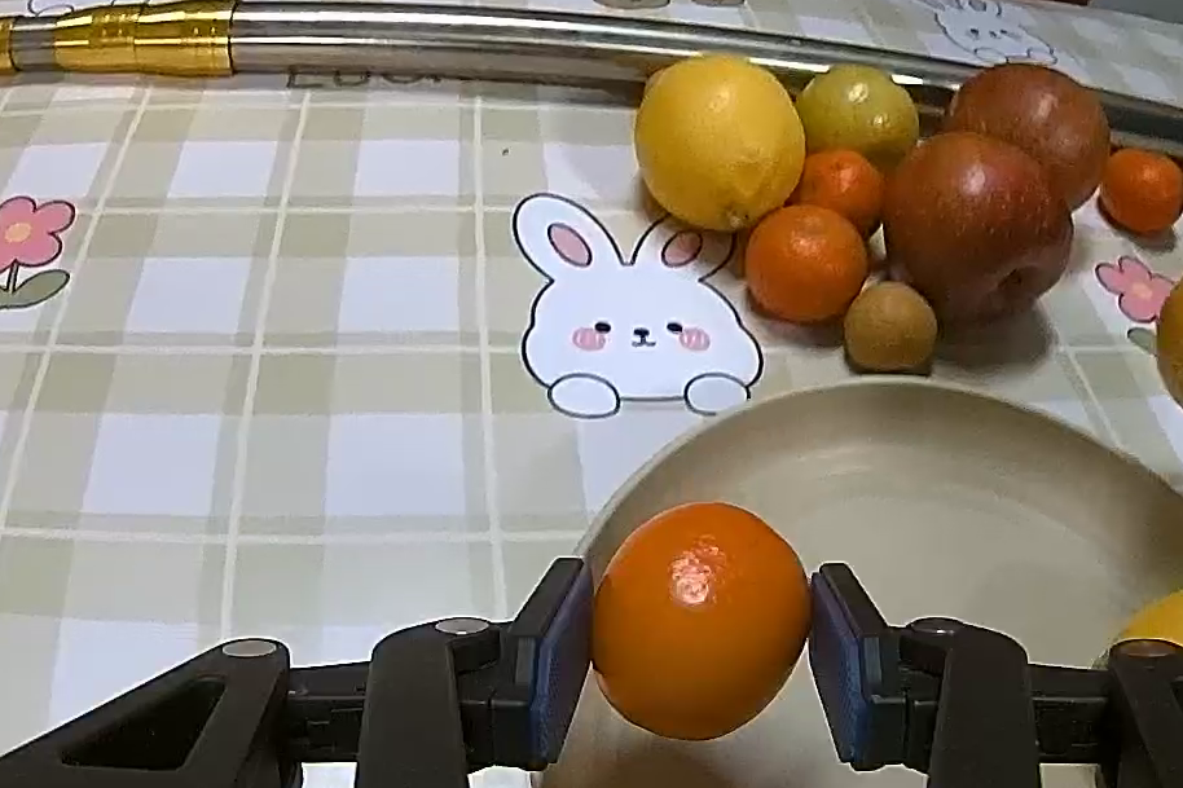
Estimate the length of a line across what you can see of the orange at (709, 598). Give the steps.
Real span: about 3.6 cm
Endpoints: (643, 730), (752, 514)
Apparent span = sqrt((752 - 643)^2 + (730 - 514)^2) = 242 px
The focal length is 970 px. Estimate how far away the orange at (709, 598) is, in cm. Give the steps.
Distance = focal length * real span / apparent span = 970 * 3.6 / 242 = 14.4 cm
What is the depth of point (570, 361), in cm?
28.3
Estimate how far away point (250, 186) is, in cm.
30.6
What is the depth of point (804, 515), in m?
0.25
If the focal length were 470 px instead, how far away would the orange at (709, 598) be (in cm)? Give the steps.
Distance = focal length * real span / apparent span = 470 * 3.6 / 242 = 7.0 cm
